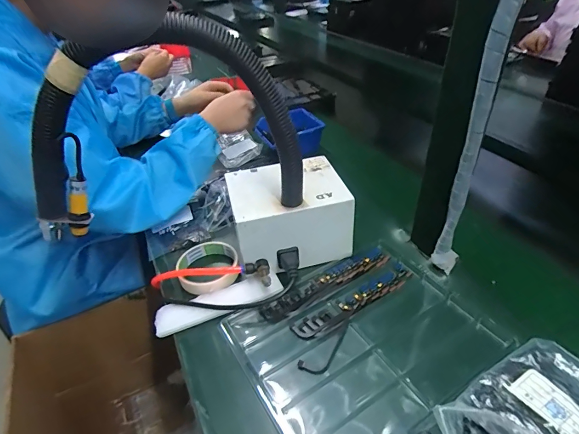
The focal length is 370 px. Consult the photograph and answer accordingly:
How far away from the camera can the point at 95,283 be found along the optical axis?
690 millimetres

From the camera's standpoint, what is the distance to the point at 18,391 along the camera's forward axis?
2.443 feet

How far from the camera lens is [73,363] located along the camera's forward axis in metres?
0.784

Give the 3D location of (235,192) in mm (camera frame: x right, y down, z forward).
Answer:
(-75, -34, 511)

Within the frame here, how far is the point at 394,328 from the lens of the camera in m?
0.429

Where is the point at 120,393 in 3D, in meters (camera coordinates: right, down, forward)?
(-0.397, 0.416, 0.860)

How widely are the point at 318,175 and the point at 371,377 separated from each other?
0.271m

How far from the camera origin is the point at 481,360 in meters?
0.389

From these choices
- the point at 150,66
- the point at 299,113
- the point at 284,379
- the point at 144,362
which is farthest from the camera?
the point at 150,66

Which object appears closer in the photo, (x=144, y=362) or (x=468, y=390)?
(x=468, y=390)

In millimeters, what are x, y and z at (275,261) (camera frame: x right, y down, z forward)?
(-19, 61, 500)

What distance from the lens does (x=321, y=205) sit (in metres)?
0.469

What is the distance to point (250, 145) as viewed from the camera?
82.7 cm

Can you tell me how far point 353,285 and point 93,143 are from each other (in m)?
0.445

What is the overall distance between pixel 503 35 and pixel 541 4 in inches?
59.54

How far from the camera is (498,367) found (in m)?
0.381

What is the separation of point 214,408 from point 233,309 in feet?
0.382

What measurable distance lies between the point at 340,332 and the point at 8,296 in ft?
1.964

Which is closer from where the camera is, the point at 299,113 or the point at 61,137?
the point at 61,137

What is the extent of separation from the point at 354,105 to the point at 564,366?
4.797ft

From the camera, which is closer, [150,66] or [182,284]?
[182,284]

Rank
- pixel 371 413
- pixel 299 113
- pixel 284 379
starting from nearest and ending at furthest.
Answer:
pixel 371 413 < pixel 284 379 < pixel 299 113

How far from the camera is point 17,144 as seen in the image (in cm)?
51.7
